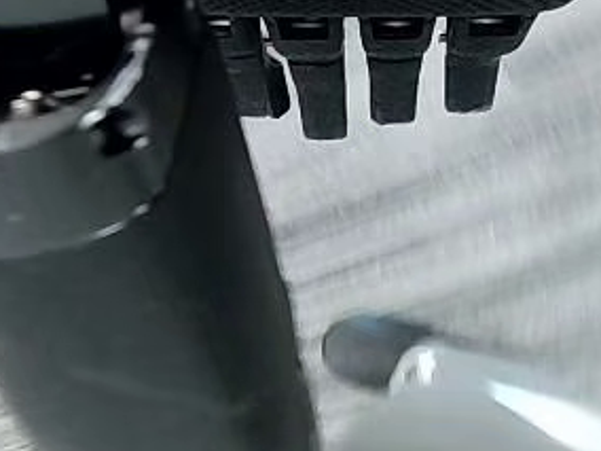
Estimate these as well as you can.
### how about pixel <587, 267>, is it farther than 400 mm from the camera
yes

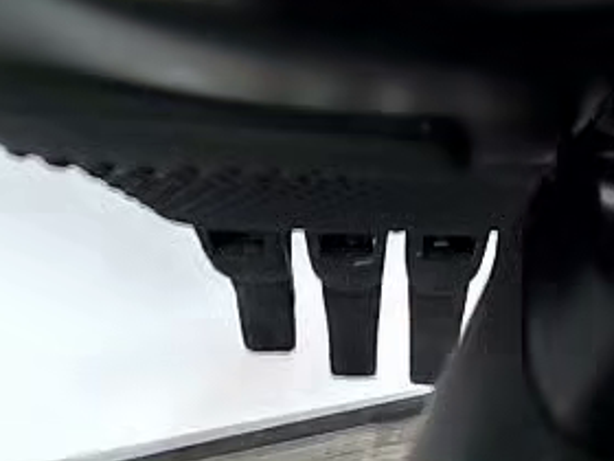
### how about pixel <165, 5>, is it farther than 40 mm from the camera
yes

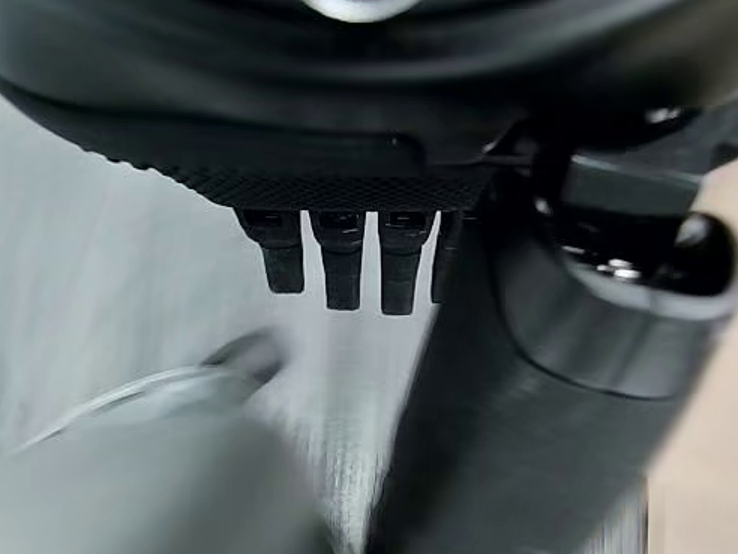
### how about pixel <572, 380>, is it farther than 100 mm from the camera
no

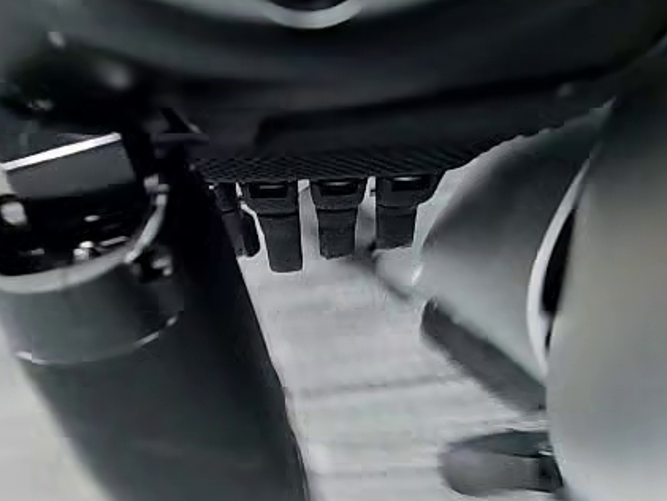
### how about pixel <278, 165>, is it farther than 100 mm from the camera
no

